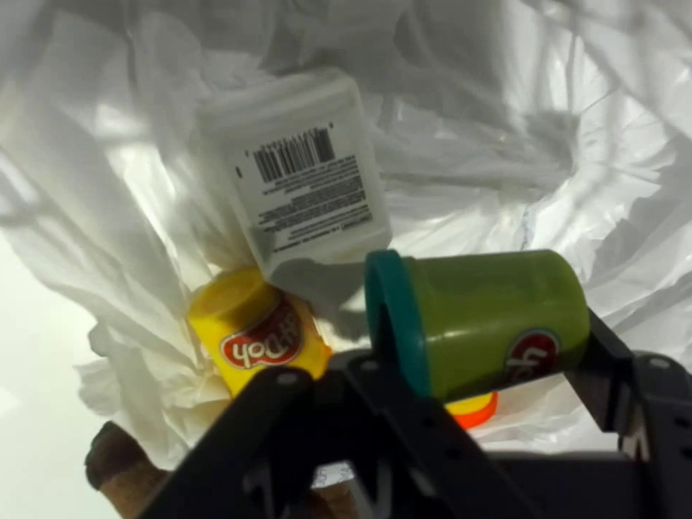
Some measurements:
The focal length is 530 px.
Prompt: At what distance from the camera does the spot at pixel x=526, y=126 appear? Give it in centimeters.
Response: I'd say 21.1 cm.

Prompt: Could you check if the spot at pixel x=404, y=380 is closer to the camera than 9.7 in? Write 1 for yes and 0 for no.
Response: 1

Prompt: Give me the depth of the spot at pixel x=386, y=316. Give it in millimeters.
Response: About 137 mm.

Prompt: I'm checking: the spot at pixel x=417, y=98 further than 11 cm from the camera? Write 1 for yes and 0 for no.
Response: 1

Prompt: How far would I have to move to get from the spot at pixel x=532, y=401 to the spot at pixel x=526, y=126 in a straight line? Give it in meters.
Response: About 0.155 m apart.

